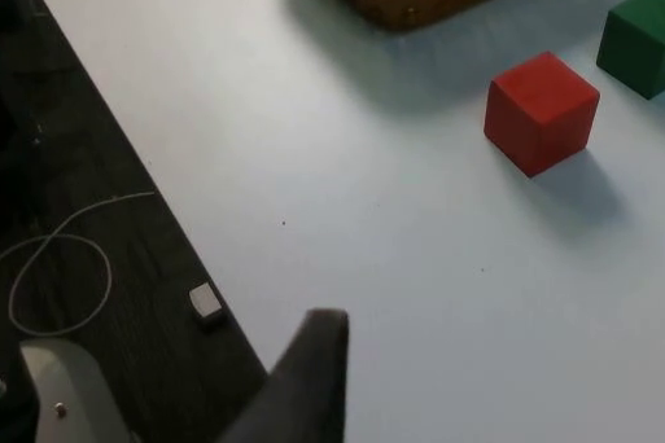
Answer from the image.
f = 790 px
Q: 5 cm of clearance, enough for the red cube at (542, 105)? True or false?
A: false
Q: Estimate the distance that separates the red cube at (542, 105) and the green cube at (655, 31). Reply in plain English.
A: Looks like 11.0 cm.
